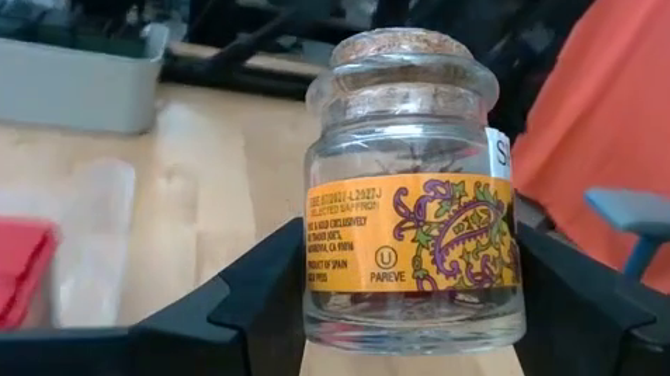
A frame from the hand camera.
> Turning the photo upside down by flipping it top to bottom, on which side would the white tray @ (4, 80) appear, right or left?
left
> Which side of the frame should the arm head for if it wants to touch the white tray @ (4, 80): right or left?
left
